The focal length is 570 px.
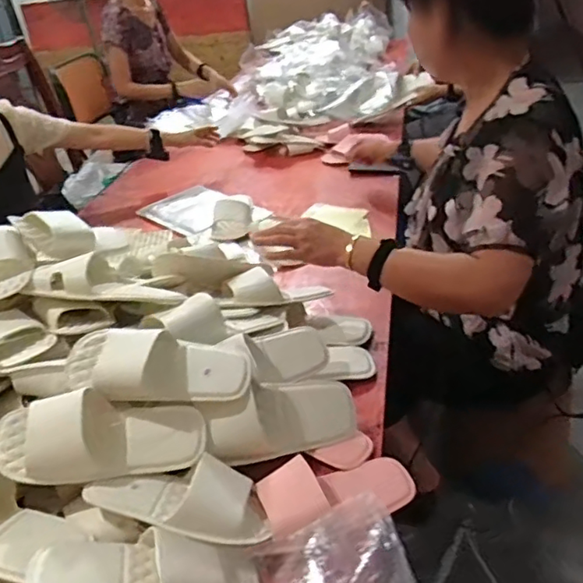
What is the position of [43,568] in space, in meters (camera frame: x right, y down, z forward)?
(-0.254, 0.284, 0.580)

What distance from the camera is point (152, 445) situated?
698 mm

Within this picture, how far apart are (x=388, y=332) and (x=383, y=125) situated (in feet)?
2.98

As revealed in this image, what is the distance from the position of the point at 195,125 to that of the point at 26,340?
4.273 feet

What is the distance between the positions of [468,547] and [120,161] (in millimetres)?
1373

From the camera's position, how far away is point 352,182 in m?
1.48

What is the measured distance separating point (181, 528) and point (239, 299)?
15.59 inches

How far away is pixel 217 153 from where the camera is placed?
1656 millimetres

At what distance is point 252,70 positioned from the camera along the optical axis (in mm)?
2039

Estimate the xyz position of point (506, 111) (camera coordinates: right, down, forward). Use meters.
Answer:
(0.307, -0.257, 0.810)

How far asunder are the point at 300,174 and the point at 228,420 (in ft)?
3.19

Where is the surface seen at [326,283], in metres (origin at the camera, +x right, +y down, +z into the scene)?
(0.069, -0.016, 1.100)

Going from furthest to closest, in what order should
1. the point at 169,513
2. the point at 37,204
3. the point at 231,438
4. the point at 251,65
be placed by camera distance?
the point at 251,65 → the point at 37,204 → the point at 231,438 → the point at 169,513

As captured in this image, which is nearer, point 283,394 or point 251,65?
point 283,394

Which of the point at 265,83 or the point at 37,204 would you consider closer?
the point at 37,204

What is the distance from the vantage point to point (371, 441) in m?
0.78

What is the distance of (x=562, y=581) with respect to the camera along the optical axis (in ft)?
3.45

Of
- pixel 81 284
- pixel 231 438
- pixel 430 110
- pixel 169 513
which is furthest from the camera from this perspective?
pixel 430 110

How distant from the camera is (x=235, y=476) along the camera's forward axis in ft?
2.23

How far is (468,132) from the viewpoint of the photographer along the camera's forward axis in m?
0.89

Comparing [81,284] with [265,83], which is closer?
[81,284]

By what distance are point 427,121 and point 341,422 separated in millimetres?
1218

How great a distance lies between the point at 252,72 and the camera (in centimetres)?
204.6
